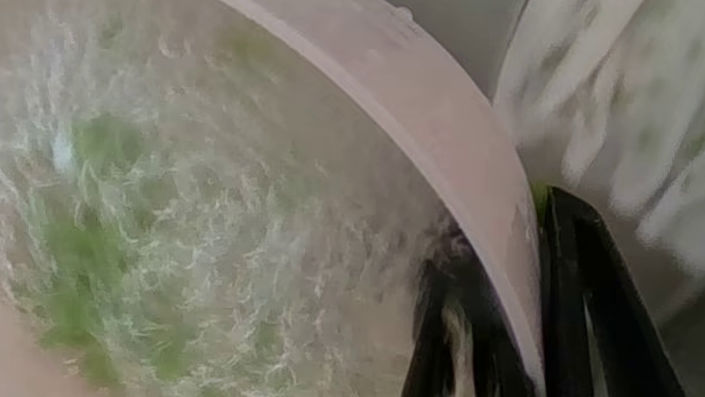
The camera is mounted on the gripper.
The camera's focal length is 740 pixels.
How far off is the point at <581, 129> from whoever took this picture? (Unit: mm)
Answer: 416 mm
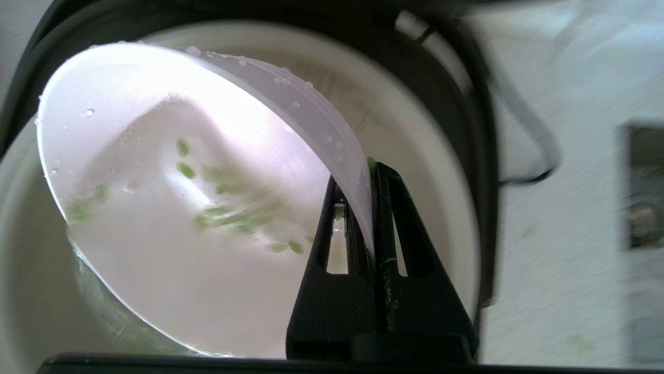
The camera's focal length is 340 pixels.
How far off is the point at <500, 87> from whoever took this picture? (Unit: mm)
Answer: 343 mm
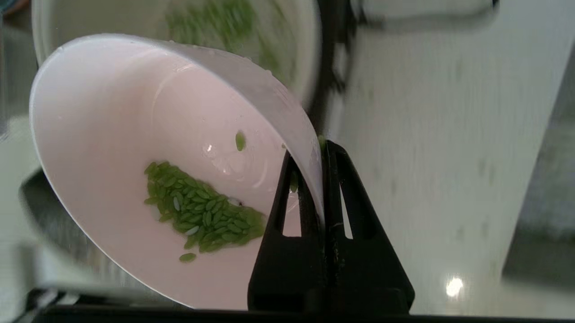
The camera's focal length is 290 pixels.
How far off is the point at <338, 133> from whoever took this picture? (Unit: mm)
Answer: 396 mm
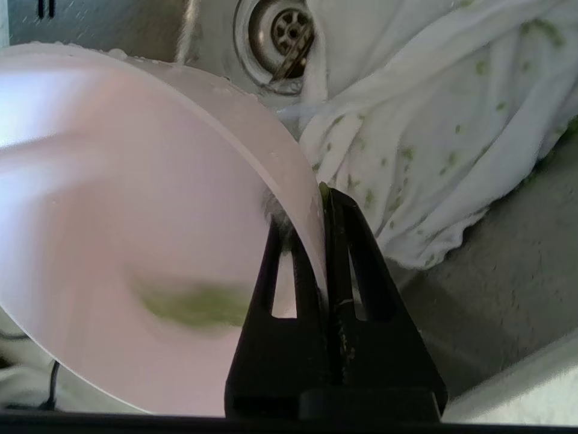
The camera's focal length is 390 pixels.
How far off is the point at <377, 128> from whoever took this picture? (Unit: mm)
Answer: 385 mm
